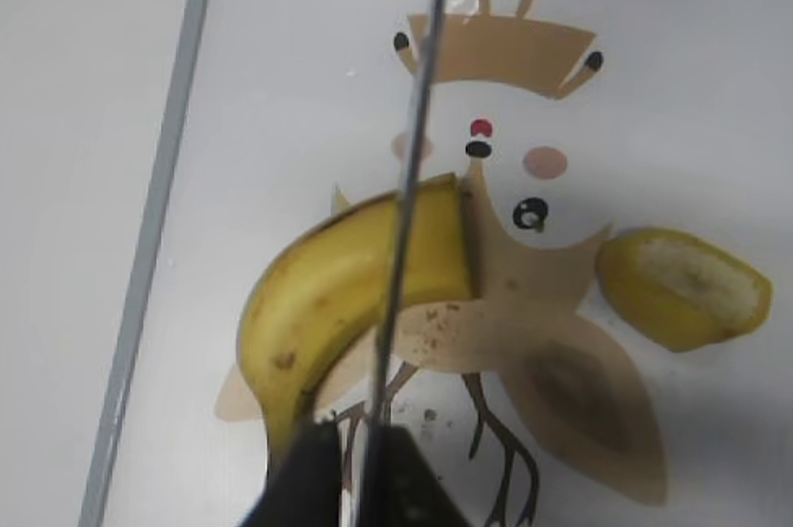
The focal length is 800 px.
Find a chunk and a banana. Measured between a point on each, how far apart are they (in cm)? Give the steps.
Chunk: at (684, 287), depth ≈ 22.5 cm
Banana: at (334, 290), depth ≈ 23.4 cm
Gap in the image plane ≈ 9.8 cm
Depth gap = 23.4 − 22.5 = 0.9 cm
Distance = √(gap in the image plane² + depth gap²) = √(9.8² + 0.9²) = 9.8 cm
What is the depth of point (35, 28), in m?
0.296
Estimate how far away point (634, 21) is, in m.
0.259
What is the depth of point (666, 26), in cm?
25.7
